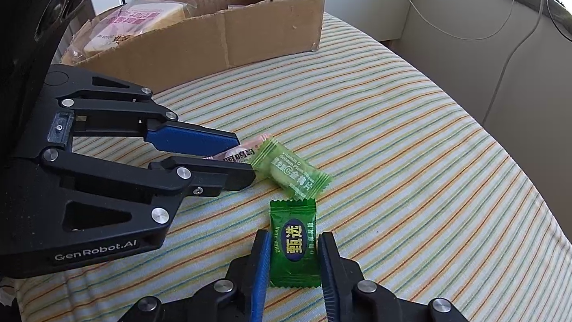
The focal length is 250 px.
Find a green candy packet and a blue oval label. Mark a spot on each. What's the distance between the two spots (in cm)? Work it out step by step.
Green candy packet: at (293, 268), depth ≈ 11.2 cm
Blue oval label: at (293, 237), depth ≈ 11.9 cm
Gap across the image ≈ 1.3 cm
Depth gap = 11.9 - 11.2 = 0.7 cm
Straight-line distance = √(gap across the image² + depth gap²) = √(1.3² + 0.7²) = 1.5 cm
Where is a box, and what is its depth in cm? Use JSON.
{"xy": [281, 18], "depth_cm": 18.6}
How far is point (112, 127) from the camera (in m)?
0.108
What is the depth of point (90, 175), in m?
0.070
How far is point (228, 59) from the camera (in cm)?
19.9
